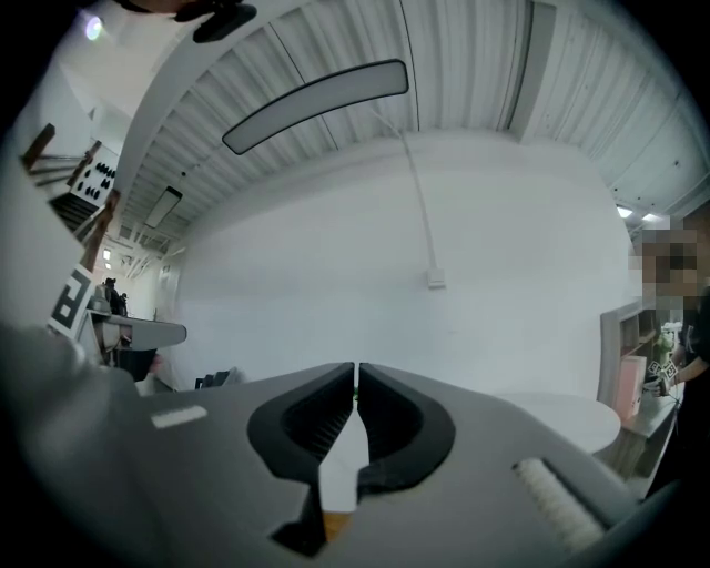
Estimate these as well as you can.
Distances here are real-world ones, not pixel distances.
(1) Measure the straight-line distance from the point at <272, 294> to the point at <460, 264>. Reply in plain English.
Solution: Close to 111.0 cm.
(2) Measure the straight-line distance from the point at <282, 254> to the point at <340, 146>. Reply in plain English.
Solution: Close to 102.3 cm.
(3) Measure the straight-line distance from the point at <500, 233> to the point at <213, 318>. Reply in plain English.
Solution: Close to 212.6 cm.
(4) Checking: how far is the point at <282, 254> from my camera right now? Reply in plain English.
Solution: Depth: 106.0 cm.
(5) The point at <272, 294> and the point at <385, 311>: which is further from the camera? Reply in plain English.
Solution: The point at <272, 294> is further.
